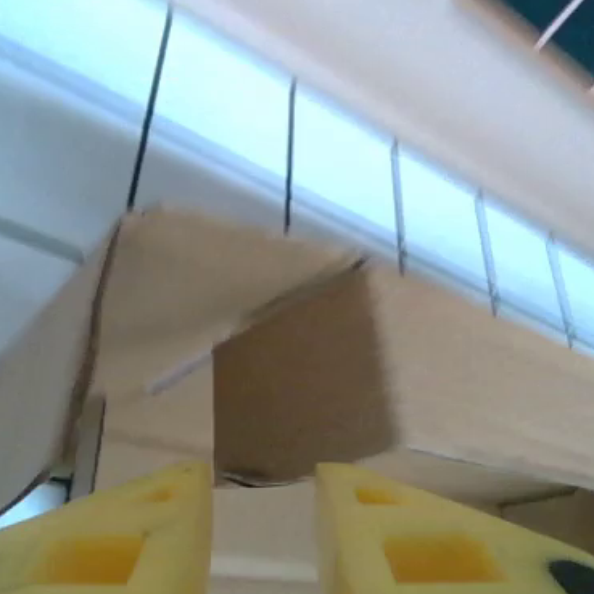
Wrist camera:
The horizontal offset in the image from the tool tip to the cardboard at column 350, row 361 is 0.8 in to the right.
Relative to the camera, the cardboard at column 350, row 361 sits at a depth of 5.6 in.
